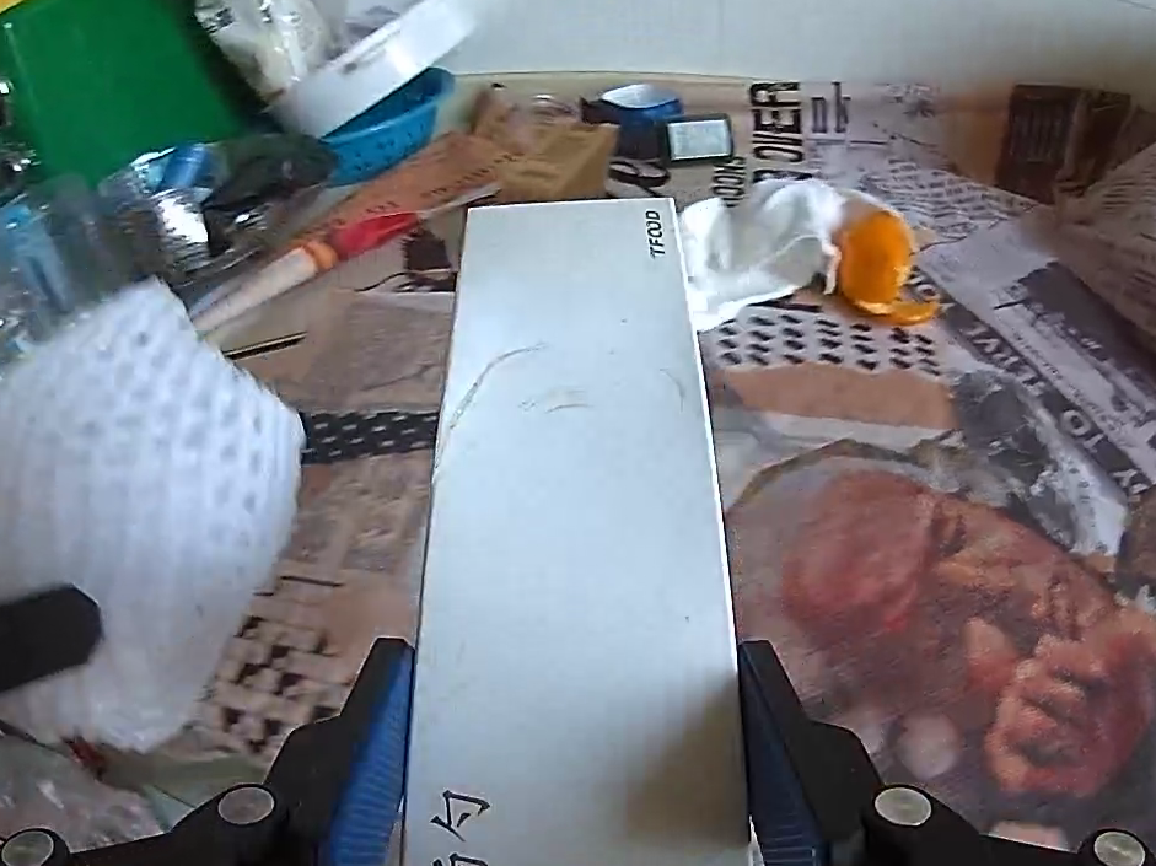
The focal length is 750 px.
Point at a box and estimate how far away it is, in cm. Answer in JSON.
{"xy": [575, 548], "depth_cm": 12.4}
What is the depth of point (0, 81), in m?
0.345
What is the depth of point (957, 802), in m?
0.204
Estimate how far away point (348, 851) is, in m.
0.078
